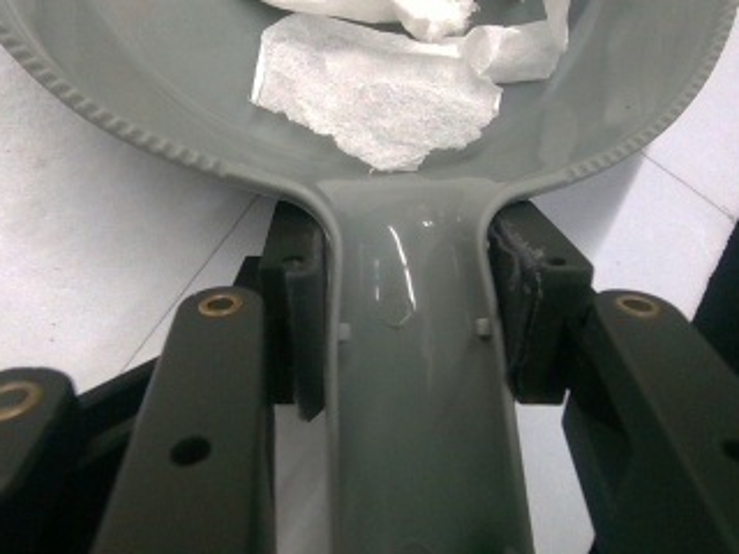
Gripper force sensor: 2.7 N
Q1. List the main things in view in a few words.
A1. Grey pan, white scraps, dark gripper jaws, pale surface

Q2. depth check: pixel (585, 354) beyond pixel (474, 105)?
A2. no

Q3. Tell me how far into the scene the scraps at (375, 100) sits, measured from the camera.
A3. roughly 10.7cm

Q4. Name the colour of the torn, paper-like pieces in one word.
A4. White

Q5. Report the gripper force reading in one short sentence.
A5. The gripper force reading is 2.7 N.

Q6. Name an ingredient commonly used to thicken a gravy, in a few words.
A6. Cornflour, also called cornstarch

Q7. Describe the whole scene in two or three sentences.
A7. A dustpan-like or pan-shaped grey object is held by its handle between the dark jaws of a gripper. Several torn, white, paper-like pieces lie in its wide, rounded part. Beneath it is a pale surface with thin dark lines.

